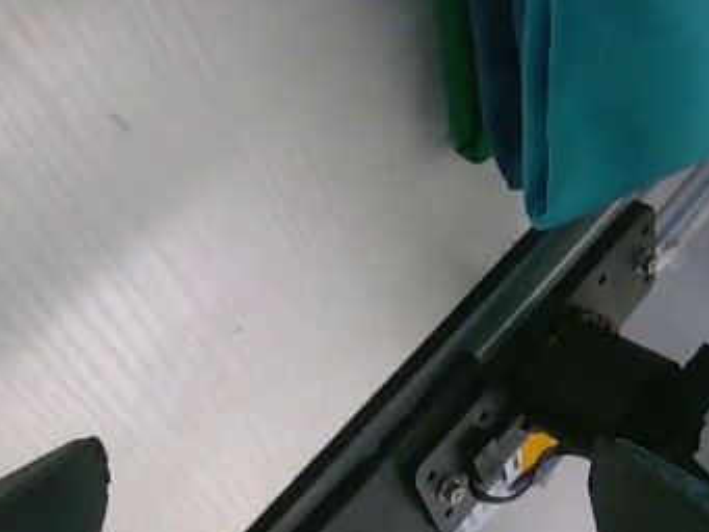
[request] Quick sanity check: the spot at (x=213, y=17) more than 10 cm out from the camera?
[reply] yes
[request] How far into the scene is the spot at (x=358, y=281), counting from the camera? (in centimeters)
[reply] 30.3 cm
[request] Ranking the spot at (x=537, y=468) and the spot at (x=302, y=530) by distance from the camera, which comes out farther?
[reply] the spot at (x=537, y=468)
